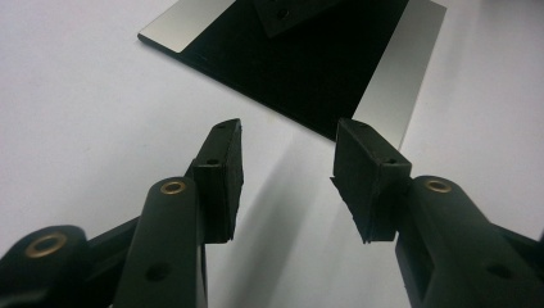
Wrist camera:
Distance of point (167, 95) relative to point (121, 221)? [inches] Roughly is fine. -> 3 inches
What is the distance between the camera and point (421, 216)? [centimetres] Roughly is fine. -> 7 centimetres
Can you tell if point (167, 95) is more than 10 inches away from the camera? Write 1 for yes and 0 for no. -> 0
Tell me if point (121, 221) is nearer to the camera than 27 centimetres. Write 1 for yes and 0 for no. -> 1
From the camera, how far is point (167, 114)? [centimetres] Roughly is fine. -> 14 centimetres
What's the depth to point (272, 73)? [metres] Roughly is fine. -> 0.16 metres
